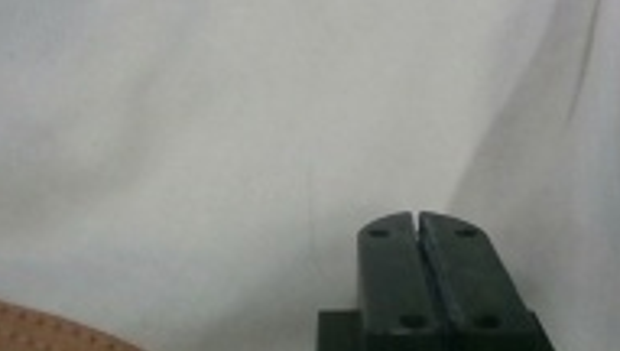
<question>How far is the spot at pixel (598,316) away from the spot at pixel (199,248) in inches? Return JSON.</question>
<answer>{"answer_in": 2.5}</answer>
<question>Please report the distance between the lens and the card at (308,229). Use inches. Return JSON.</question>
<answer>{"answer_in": null}</answer>
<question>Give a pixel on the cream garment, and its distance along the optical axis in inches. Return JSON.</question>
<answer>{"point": [79, 43], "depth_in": 4.9}</answer>
